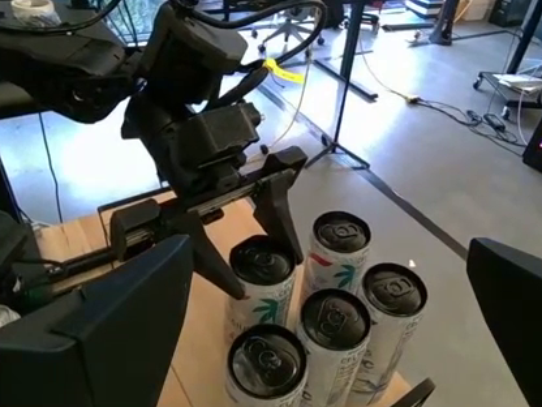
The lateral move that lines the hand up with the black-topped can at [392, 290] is 0.064m to the right.
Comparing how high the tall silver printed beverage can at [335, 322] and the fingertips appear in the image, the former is lower.
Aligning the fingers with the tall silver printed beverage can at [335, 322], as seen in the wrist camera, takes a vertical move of 0.155m down.
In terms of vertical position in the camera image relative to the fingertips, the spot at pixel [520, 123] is further up.
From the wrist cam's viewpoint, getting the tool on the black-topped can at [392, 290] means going down.
